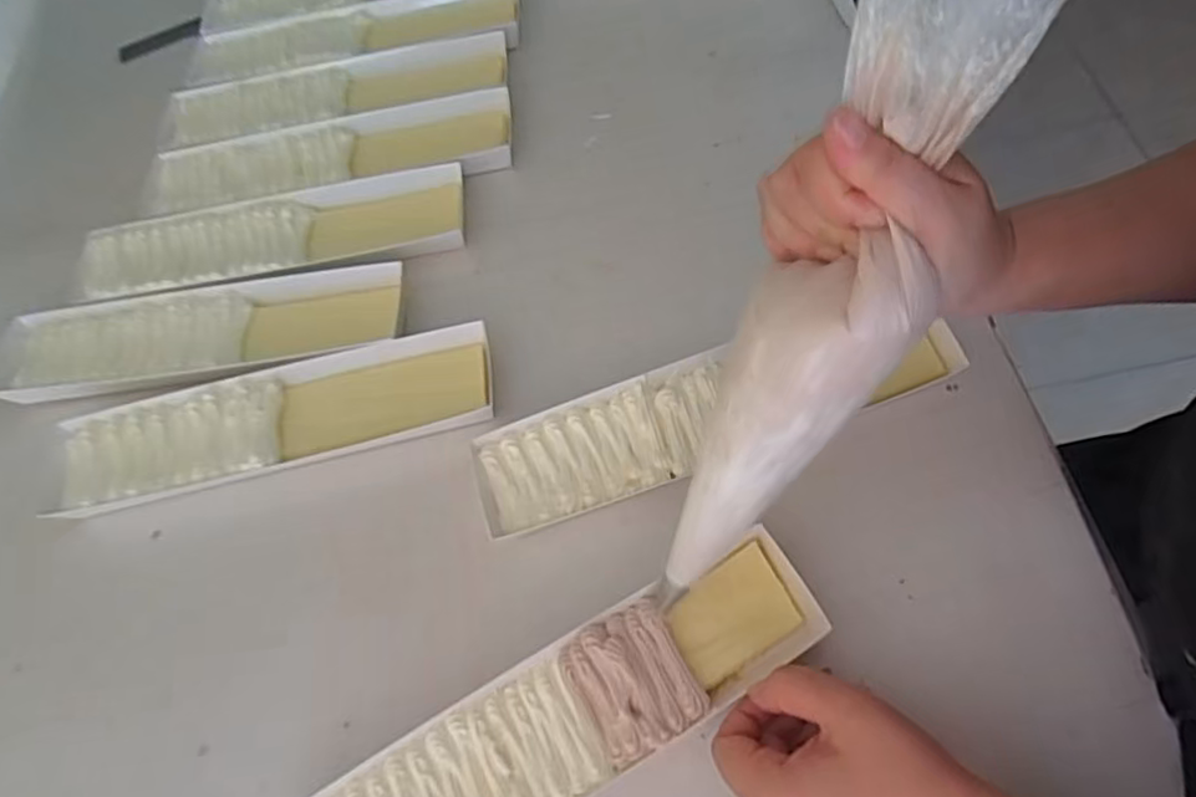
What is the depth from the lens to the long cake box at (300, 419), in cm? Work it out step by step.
Edges: (58, 470), (492, 368)
Actual size across the line of sight ≈ 29.2 cm
Apparent size = √((492 - 58)² + (470 - 368)²) = 446 px
Focal length ≈ 770 px
Distance from the camera = focal length · actual size / apparent size = 770 · 29.2 / 446 = 50.4 cm
